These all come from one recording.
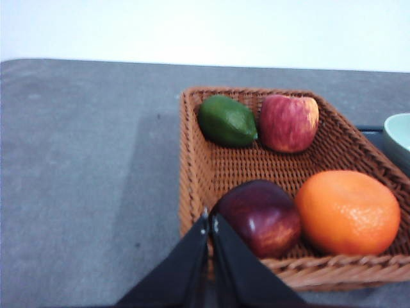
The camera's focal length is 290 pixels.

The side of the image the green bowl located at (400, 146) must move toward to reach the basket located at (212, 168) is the left.
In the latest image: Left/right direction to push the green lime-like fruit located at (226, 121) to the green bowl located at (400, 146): right.
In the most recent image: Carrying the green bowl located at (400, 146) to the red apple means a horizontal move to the left in the frame.
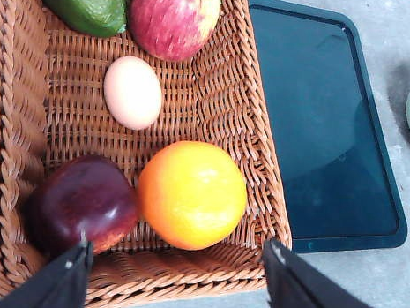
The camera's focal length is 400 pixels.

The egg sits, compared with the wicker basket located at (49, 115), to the right in the photo.
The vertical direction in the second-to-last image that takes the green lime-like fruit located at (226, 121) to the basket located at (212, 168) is down.
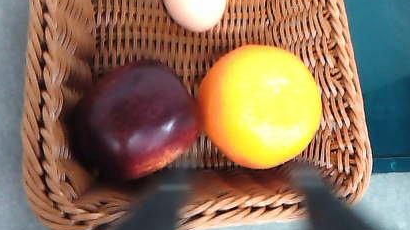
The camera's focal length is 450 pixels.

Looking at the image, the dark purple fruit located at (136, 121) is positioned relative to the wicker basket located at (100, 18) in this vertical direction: down.
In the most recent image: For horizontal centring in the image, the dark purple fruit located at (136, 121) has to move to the right.
